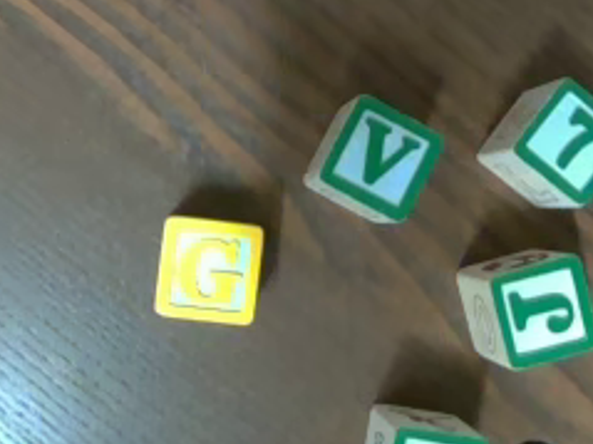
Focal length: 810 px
Please work out how wide the yellow block seen at (x=209, y=269) is. I need it in cm.
Maybe 3.1 centimeters.
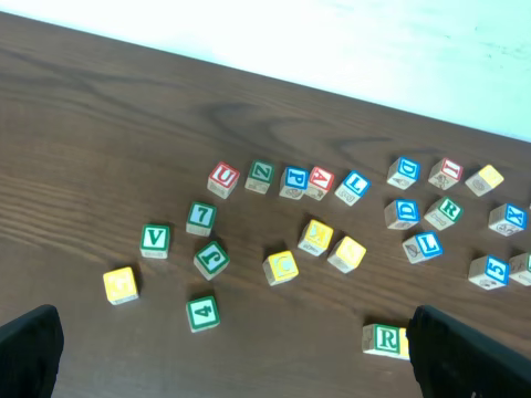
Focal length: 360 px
Please work out how wide the green-lettered cube seen at (x=201, y=309) is. I need it in cm.
Maybe 3.2 centimeters.
